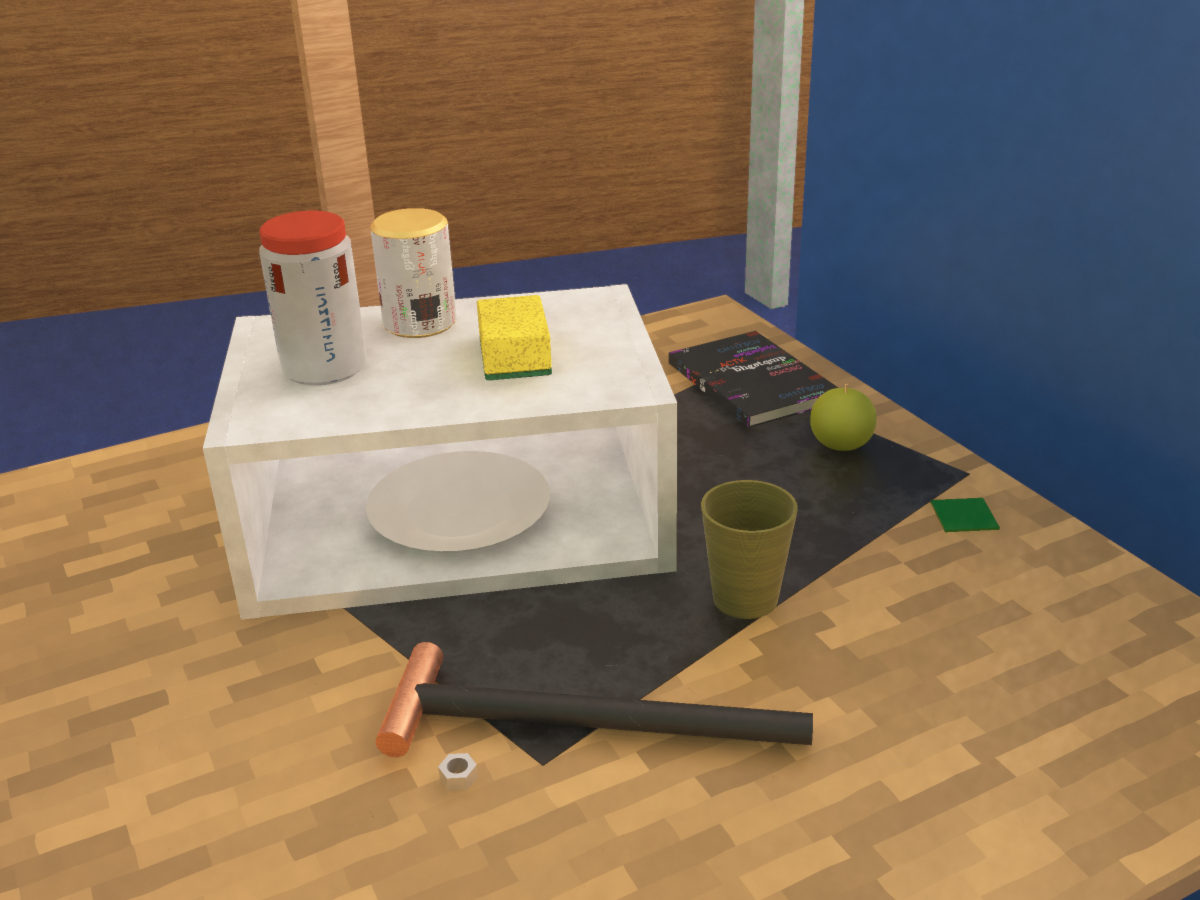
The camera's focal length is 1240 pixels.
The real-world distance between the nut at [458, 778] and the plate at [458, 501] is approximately 0.37 m.
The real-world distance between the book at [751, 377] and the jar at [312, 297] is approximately 0.59 m.
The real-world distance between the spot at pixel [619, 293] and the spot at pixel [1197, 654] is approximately 0.64 m.
